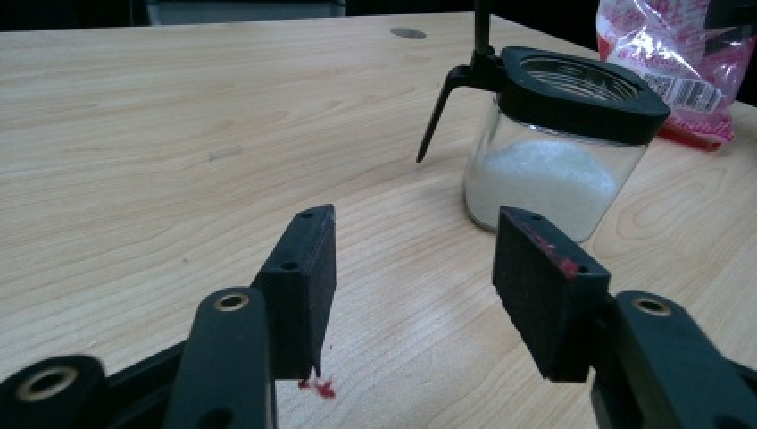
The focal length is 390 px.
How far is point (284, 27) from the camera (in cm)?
46.7
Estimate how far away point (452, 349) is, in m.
0.158
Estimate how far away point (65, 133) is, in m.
0.240
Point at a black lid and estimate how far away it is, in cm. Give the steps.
Location: (550, 100)
Opposite edges: (505, 82), (669, 112)
Size in the image = sqrt((669 - 505)^2 + (112 - 82)^2) = 167 px
Actual size: about 7.0 cm
Depth = focal length * actual size / size in the image = 390 * 7.0 / 167 = 16.3 cm
